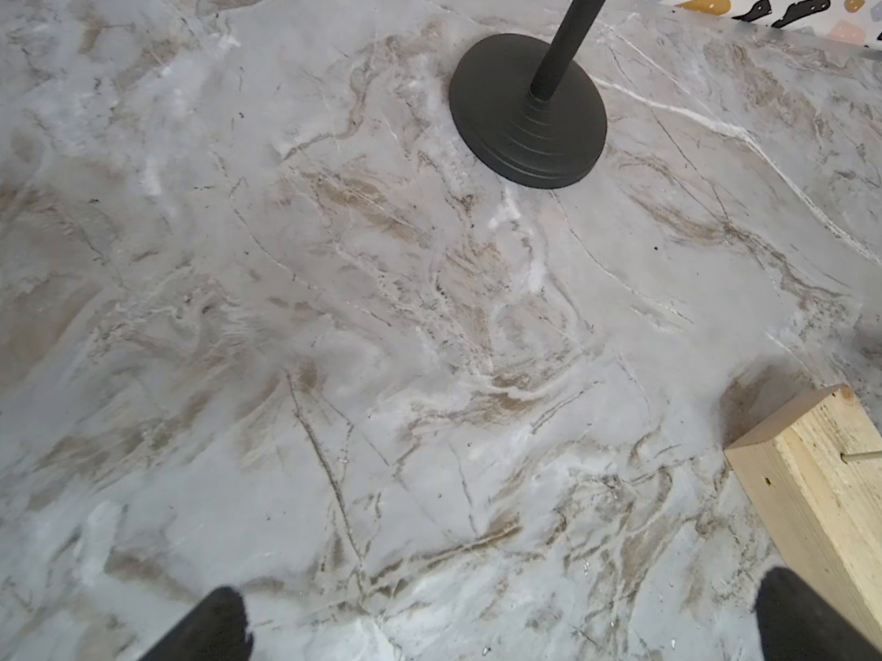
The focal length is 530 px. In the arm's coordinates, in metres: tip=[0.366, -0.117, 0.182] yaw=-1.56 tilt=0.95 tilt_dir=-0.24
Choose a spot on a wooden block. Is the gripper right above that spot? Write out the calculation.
Wooden block: at (841, 511)
Where the gripper would land: (363, 591)
Gap right in the picture ≈ 0.247 m
Gap up in the picture ≈ 0.033 m
Picture right, in the arm's axes = (cos(yaw), sin(yaw)) = (cos(-1.56), sin(-1.56)) = (0.011, -1.000)
Picture up, in the arm's axes = (-sin(yaw), cos(yaw)) = (1.000, 0.011)
Move = gap right × picture right + gap up × picture up = 0.247 × (0.011, -1.000) + 0.033 × (1.000, 0.011) = (0.036, -0.247) m
Target = tip + move = (0.366, -0.117) + (0.036, -0.247) = (0.402, -0.364) m
Distance to move = √(0.036² + (-0.247)²) = 0.250 m
Lined up (within 0.02 m)? 0.250 ≥ 0.02, so no
